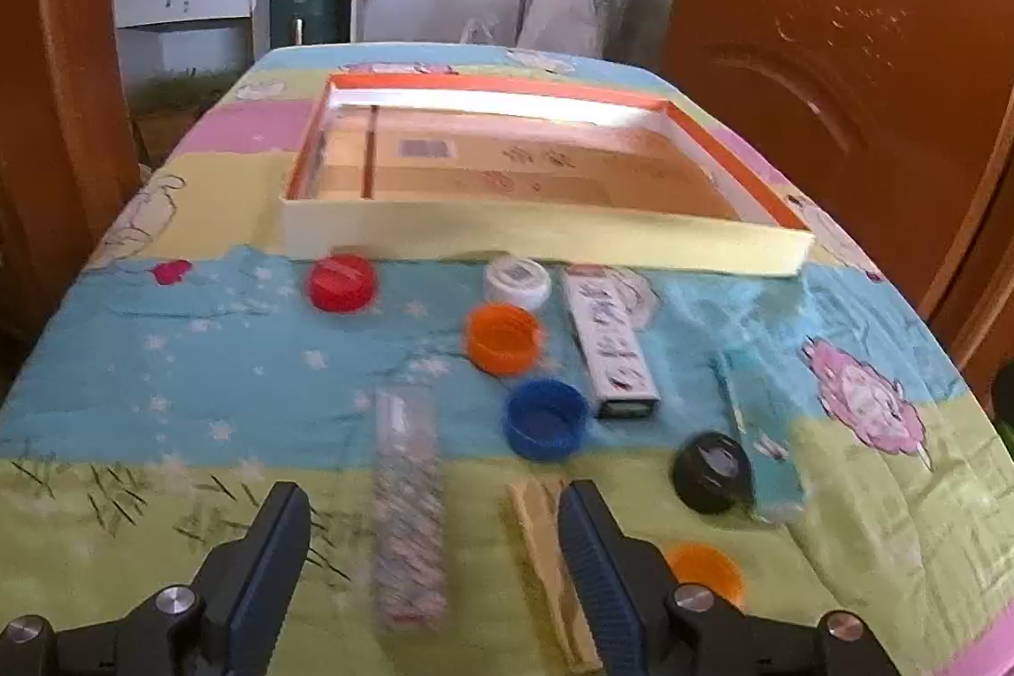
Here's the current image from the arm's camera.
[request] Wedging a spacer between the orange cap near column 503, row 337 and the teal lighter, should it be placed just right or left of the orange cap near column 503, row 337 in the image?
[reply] Right
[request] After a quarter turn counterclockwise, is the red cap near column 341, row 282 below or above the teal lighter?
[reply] Below
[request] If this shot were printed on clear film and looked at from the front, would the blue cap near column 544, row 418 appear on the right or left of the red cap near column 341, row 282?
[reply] Right
